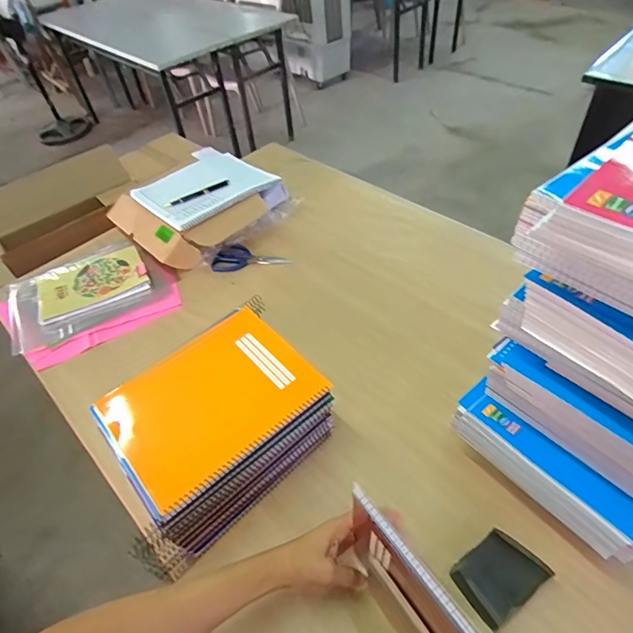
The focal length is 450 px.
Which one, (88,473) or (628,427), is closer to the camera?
(628,427)

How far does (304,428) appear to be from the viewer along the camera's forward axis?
586 millimetres

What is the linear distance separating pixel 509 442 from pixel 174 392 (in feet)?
1.523

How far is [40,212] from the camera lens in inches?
66.95

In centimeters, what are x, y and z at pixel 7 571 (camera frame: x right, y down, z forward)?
(-110.6, 91.3, 159.4)

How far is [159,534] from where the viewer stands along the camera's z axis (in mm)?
489

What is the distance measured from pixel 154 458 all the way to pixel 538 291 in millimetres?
579

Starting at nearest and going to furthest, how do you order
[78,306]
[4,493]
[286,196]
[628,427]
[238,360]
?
[628,427] < [238,360] < [78,306] < [286,196] < [4,493]

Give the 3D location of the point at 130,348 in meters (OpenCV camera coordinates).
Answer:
(-0.363, 0.062, 0.872)

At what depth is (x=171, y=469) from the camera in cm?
68.7

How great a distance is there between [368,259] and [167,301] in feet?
1.418

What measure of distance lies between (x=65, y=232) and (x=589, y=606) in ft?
4.242

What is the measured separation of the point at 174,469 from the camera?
2.257ft

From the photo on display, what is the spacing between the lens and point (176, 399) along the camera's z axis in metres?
0.669

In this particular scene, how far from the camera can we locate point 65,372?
32.99 inches

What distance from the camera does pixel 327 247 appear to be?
99.1 cm

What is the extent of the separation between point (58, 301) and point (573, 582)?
1.024 metres

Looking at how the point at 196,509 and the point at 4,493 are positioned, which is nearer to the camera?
the point at 196,509

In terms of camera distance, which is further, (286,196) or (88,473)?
(88,473)

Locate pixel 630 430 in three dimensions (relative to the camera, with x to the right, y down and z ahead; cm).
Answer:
(28.8, 10.5, 40.9)

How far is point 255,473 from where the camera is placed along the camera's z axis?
573mm

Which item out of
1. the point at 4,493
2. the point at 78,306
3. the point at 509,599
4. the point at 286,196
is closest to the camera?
the point at 509,599

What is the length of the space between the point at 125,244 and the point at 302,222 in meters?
0.440
